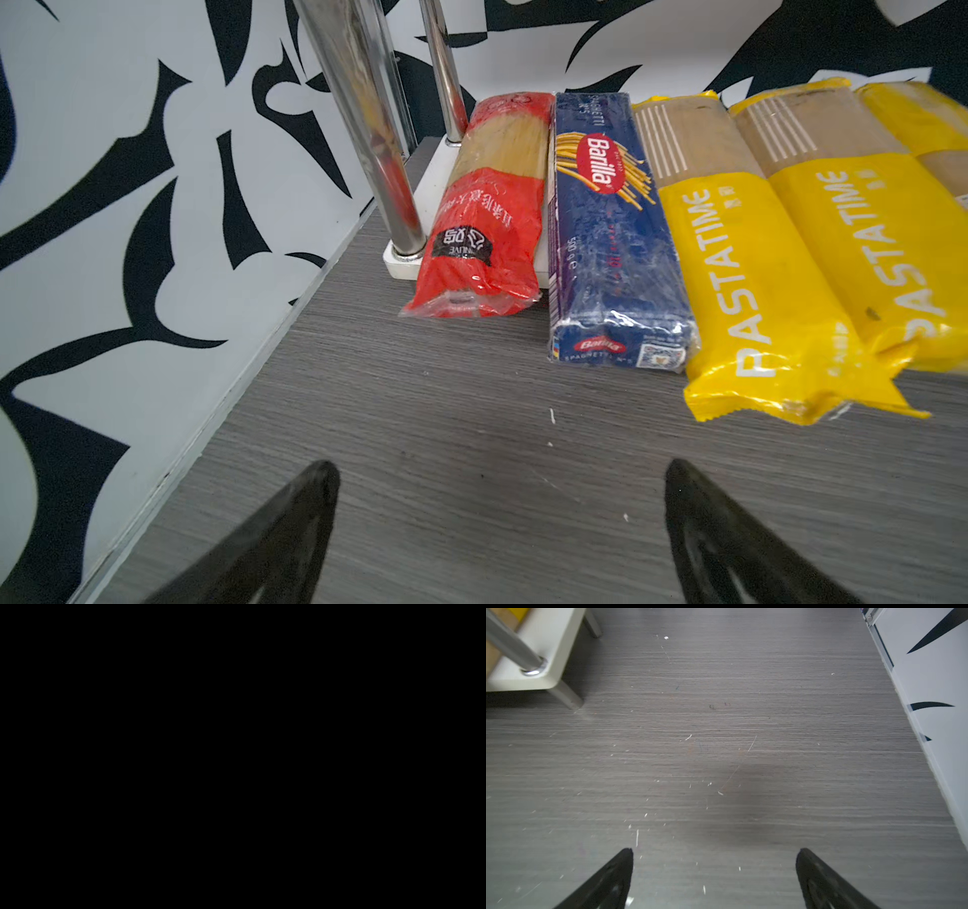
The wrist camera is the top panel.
how much further does the gripper need to advance to be level with the chrome post seen at (377, 155)
I need it in mm.
157 mm.
How far must I translate sideways so my jaws align with the chrome post seen at (377, 155)? I need it in mm.
Best guess: 69 mm left.
If the gripper were to line up with the dark-blue Barilla spaghetti pack seen at (613, 246), would it shift left or right?
That's right.
Camera-to-dark-blue Barilla spaghetti pack seen at (613, 246) range? I need it in mm.
185 mm.
What's the approach distance from the fingertips to the yellow PASTATIME bag seen at (743, 291)? I need it in mm.
The yellow PASTATIME bag seen at (743, 291): 92 mm.
How far left or right should I steer the arm to line up with the yellow PASTATIME bag seen at (743, 291)? I need it in mm.
I'd say 128 mm right.
